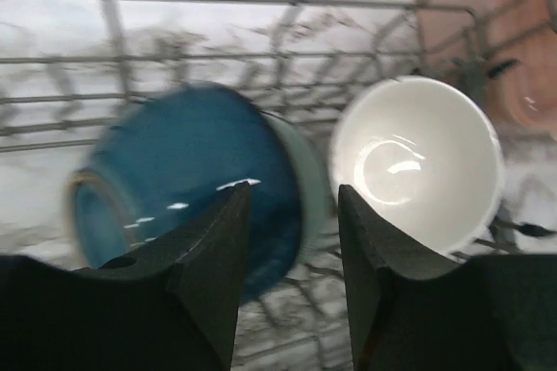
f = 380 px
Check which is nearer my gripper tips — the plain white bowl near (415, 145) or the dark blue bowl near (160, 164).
The dark blue bowl

